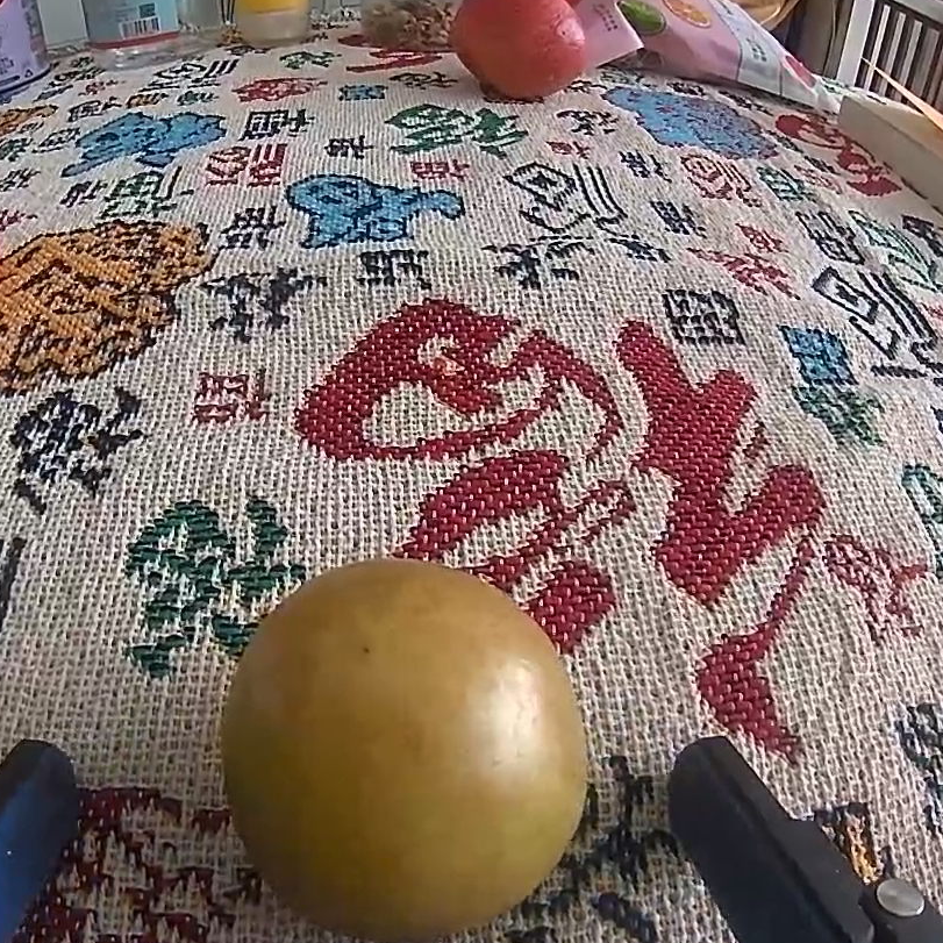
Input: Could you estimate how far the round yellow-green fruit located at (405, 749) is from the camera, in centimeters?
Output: Roughly 7.2 cm.
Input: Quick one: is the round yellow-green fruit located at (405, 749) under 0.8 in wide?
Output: No.
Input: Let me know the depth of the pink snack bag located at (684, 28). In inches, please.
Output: Roughly 12.1 in.
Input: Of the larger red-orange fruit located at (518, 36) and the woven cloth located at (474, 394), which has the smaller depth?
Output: The woven cloth.
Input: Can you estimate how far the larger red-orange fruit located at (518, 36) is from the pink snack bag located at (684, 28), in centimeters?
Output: Roughly 14.7 cm.
